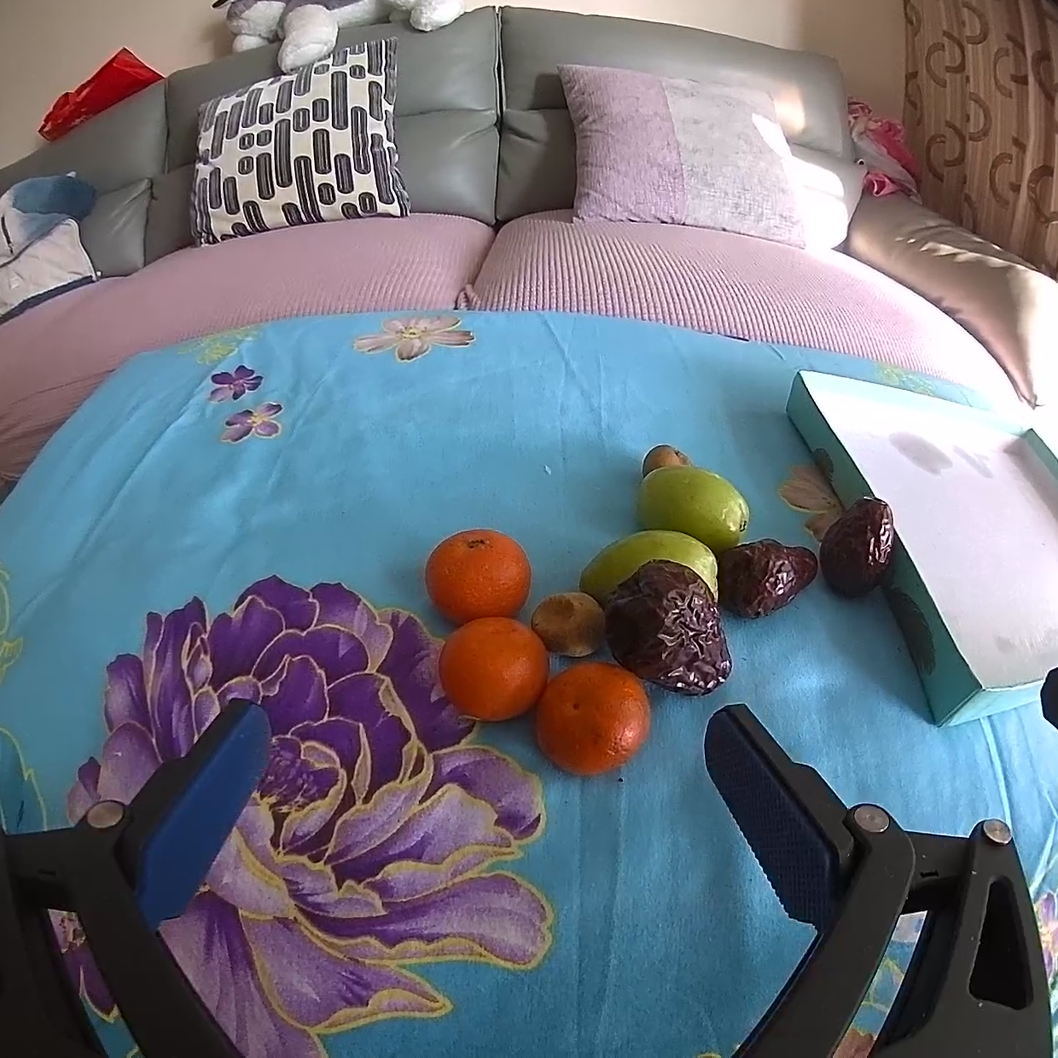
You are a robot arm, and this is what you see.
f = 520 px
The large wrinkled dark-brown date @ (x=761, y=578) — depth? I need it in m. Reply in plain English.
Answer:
Along the camera's viewing axis, the large wrinkled dark-brown date @ (x=761, y=578) is 0.180m out.
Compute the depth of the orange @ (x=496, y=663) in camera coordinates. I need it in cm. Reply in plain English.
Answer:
In this image, the depth of the orange @ (x=496, y=663) is roughly 15.7cm.
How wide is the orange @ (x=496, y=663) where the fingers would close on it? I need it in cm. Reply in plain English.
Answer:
The physical width of the orange @ (x=496, y=663) comes out to 3.4cm.
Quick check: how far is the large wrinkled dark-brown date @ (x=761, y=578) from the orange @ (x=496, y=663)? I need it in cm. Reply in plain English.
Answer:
The distance from the large wrinkled dark-brown date @ (x=761, y=578) to the orange @ (x=496, y=663) is 10.7cm.
